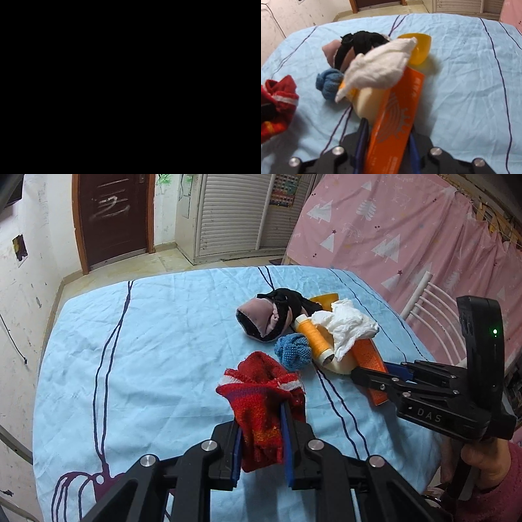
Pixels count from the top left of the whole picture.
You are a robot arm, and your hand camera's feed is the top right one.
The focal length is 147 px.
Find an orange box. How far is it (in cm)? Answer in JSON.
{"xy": [396, 125], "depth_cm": 9.9}
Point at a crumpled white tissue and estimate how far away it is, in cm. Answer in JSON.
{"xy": [381, 68], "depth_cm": 10.1}
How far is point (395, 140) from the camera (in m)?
0.10
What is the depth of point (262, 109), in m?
0.11
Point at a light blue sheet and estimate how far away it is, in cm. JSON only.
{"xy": [467, 82], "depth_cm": 14.6}
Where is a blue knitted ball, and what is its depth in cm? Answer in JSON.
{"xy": [329, 82], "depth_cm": 14.6}
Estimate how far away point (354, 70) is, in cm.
11.0
